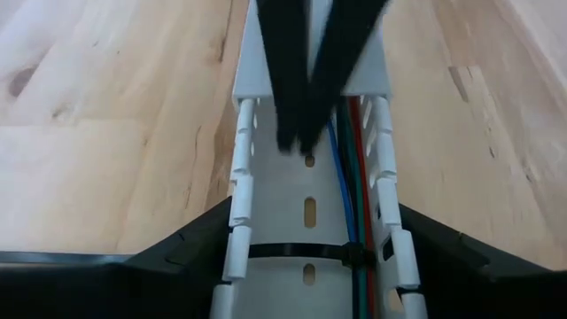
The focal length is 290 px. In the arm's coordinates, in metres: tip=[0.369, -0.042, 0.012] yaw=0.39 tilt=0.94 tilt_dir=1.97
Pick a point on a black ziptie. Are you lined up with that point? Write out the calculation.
Black ziptie: pixel (284, 252)
Where the gripper would land if lowered vertically: (311, 222)
Gap right in the picture ≈ -0.011 m
Gap up in the picture ≈ -0.013 m
Picture right, in the arm's axes = (cos(yaw), sin(yaw)) = (cos(0.39), sin(0.39)) = (0.925, 0.380)
Picture up, in the arm's axes = (-sin(yaw), cos(yaw)) = (-0.380, 0.925)
Move = gap right × picture right + gap up × picture up = -0.011 × (0.925, 0.380) + (-0.013) × (-0.380, 0.925) = (-0.005, -0.016) m
Goal = tip + move = (0.369, -0.042) + (-0.005, -0.016) = (0.364, -0.058) m
Distance to move = √((-0.005)² + (-0.016)²) = 0.017 m
Lined up (within 0.02 m)? 0.017 < 0.02, so yes
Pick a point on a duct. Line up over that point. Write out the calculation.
Duct: pixel (242, 159)
Where the gripper would land if lowered vertically: (311, 222)
Gap right in the picture ≈ -0.023 m
Gap up in the picture ≈ 0.005 m
Picture right, in the arm's axes = (cos(yaw), sin(yaw)) = (cos(0.39), sin(0.39)) = (0.925, 0.380)
Picture up, in the arm's axes = (-sin(yaw), cos(yaw)) = (-0.380, 0.925)
Move = gap right × picture right + gap up × picture up = -0.023 × (0.925, 0.380) + 0.005 × (-0.380, 0.925) = (-0.023, -0.004) m
Goal = tip + move = (0.369, -0.042) + (-0.023, -0.004) = (0.346, -0.046) m
Distance to move = √((-0.023)² + (-0.004)²) = 0.023 m
Lined up before moving (within 0.02 m)? 0.023 ≥ 0.02, so no
